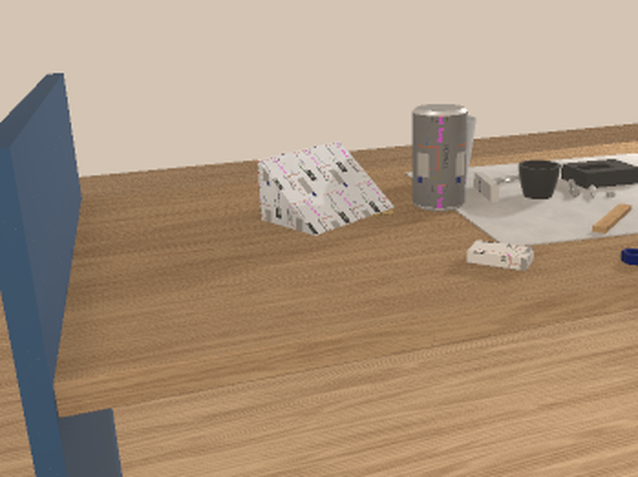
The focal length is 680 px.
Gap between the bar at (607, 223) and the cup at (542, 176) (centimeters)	8
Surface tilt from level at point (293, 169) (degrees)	38
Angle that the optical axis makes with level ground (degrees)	19
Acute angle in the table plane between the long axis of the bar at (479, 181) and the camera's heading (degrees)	3
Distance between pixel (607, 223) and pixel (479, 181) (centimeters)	20
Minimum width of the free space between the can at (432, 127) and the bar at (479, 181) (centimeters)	3
